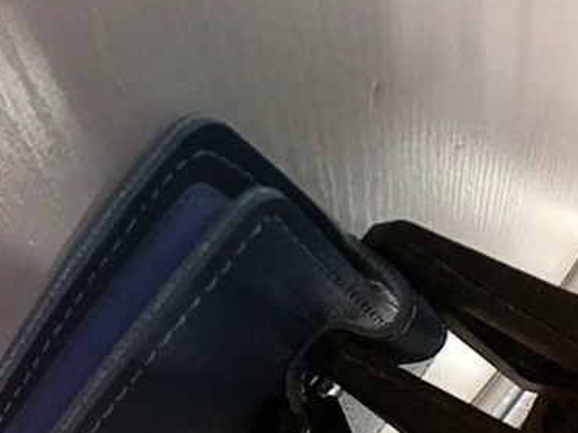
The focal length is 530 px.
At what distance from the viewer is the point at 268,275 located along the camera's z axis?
75mm

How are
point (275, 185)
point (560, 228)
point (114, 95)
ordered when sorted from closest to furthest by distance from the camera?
1. point (114, 95)
2. point (275, 185)
3. point (560, 228)

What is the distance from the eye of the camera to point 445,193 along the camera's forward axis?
0.438 ft

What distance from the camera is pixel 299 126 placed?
0.08 meters

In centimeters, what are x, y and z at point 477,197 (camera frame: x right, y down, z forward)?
(5.7, -0.5, 15.2)

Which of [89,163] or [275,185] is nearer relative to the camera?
[89,163]

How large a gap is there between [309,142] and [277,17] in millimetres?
24

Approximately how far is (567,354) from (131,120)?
0.254 ft

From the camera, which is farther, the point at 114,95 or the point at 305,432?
the point at 305,432

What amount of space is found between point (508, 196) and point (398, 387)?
11.3cm

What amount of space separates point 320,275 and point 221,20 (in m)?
0.04

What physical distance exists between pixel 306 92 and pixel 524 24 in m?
0.08

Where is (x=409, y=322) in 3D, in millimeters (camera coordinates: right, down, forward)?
(21, 19, 91)

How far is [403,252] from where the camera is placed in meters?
0.09

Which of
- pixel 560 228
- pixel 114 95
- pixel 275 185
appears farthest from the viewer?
pixel 560 228

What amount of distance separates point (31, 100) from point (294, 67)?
0.04m

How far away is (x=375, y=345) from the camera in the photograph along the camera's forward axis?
0.09 meters

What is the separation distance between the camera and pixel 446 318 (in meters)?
0.10

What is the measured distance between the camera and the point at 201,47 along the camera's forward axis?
0.06m

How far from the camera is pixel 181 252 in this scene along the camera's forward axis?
0.218ft

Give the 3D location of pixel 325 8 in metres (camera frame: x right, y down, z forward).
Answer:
(0.005, -0.031, 0.075)

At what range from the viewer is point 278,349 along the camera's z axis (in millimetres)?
85

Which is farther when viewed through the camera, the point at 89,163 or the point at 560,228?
the point at 560,228
